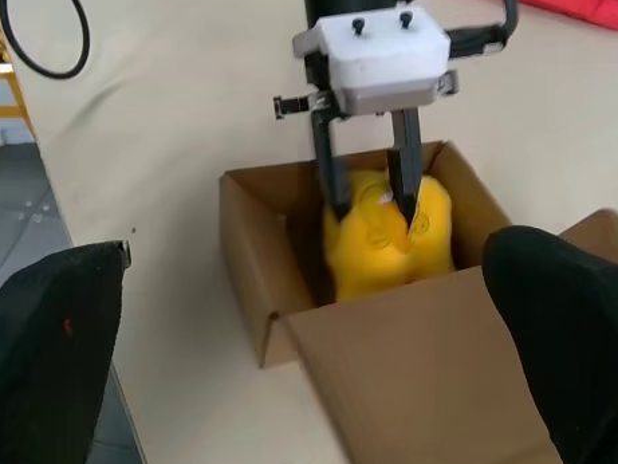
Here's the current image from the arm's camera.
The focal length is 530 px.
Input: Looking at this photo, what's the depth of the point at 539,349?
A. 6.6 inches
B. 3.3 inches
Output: B
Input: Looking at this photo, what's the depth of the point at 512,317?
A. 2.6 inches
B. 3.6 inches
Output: B
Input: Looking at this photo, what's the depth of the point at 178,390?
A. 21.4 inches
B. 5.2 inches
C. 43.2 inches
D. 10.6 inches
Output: D
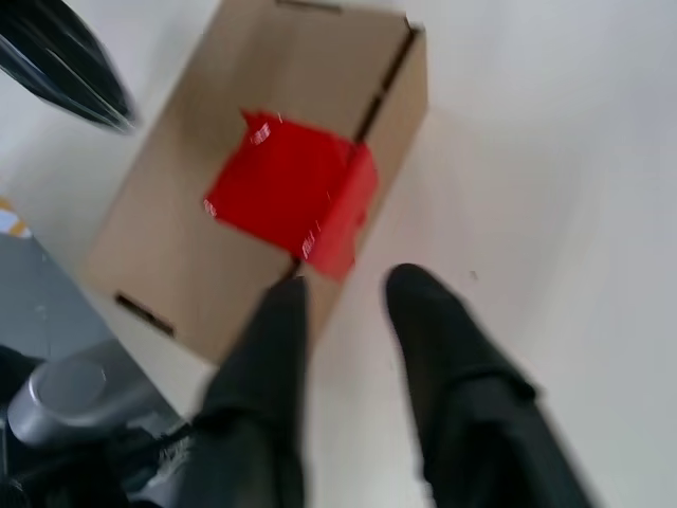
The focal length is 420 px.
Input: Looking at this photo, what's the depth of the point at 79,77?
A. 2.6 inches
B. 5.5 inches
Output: B
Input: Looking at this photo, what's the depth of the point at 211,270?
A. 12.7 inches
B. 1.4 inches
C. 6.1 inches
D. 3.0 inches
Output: C
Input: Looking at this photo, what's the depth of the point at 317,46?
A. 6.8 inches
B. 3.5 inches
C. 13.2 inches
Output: A
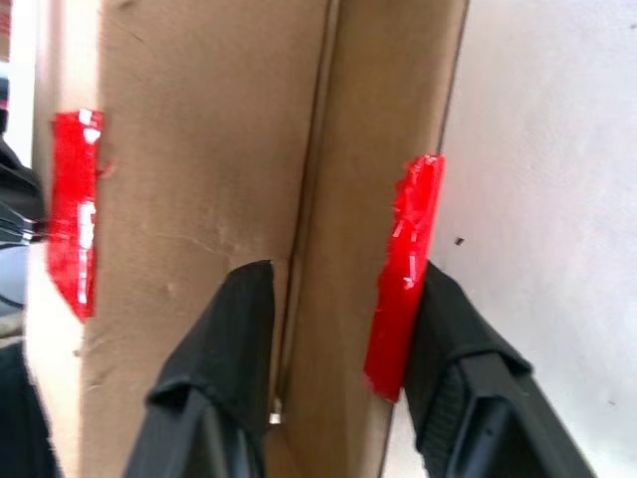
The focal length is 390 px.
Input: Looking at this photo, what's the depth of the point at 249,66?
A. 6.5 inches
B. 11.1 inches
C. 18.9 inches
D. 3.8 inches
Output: D
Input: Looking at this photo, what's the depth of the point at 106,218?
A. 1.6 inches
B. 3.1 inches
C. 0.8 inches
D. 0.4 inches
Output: B
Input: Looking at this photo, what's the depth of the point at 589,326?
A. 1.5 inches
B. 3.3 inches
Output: B
